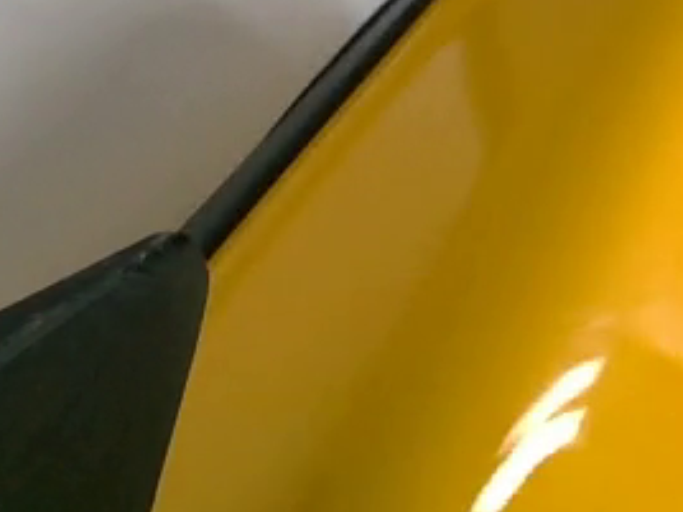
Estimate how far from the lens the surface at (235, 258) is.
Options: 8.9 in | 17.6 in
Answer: 8.9 in
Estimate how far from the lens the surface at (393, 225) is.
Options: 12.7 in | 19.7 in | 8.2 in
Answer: 8.2 in
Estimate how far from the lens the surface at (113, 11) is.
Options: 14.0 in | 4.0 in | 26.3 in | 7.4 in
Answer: 14.0 in
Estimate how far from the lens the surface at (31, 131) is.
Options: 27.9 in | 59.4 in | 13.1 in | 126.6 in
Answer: 13.1 in
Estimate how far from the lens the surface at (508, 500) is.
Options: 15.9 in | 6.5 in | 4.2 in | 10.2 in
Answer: 6.5 in
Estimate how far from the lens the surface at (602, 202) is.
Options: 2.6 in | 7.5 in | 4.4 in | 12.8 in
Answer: 7.5 in
